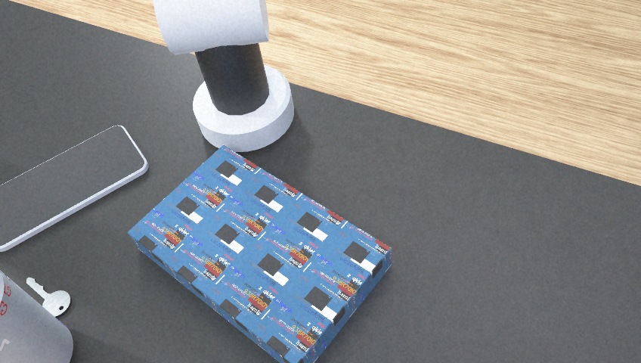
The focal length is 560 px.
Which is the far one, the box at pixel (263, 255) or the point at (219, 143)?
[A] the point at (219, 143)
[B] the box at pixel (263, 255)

[A] the point at (219, 143)

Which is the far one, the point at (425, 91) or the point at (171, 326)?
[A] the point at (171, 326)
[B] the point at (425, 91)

[B] the point at (425, 91)

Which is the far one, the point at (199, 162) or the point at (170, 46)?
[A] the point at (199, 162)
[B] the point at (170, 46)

[A] the point at (199, 162)

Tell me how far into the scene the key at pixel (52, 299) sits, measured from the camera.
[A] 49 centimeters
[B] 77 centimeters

[A] 49 centimeters

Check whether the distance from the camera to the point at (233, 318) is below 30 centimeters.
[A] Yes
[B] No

[B] No

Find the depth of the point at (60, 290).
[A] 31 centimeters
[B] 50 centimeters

[B] 50 centimeters

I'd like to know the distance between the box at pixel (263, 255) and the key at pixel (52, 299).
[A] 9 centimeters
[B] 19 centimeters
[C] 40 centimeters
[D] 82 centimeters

[B] 19 centimeters

